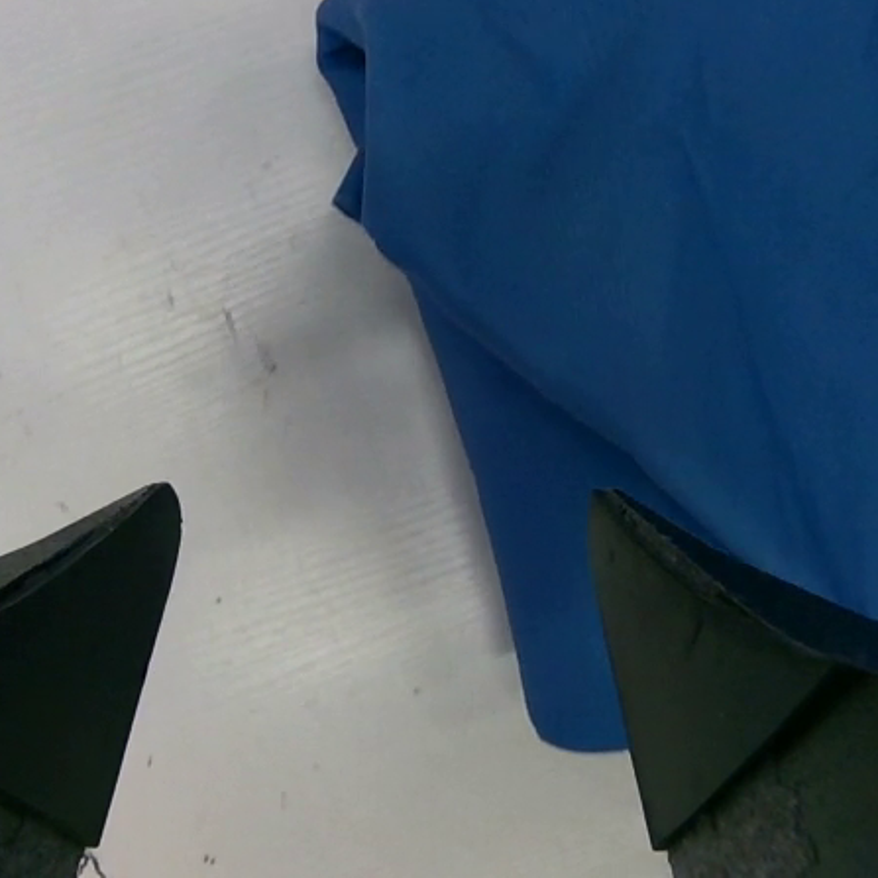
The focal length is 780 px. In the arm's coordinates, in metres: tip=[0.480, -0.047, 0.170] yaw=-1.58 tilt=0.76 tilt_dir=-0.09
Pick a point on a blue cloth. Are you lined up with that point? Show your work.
Blue cloth: pixel (796, 224)
Spot straight below the gripper: (371, 409)
Offset right in the picture ≈ 0.124 m
Offset up in the picture ≈ 0.063 m
Picture right, in the arm's axes = (cos(yaw), sin(yaw)) = (cos(-1.58), sin(-1.58)) = (-0.009, -1.000)
Picture up, in the arm's axes = (-sin(yaw), cos(yaw)) = (1.000, -0.009)
Move = offset right × picture right + offset up × picture up = 0.124 × (-0.009, -1.000) + 0.063 × (1.000, -0.009) = (0.062, -0.125) m
Goal = tip + move = (0.480, -0.047) + (0.062, -0.125) = (0.542, -0.172) m
Length of the move = √(0.062² + (-0.125)²) = 0.140 m
Lined up (within 0.02 m)? 0.140 ≥ 0.02, so no
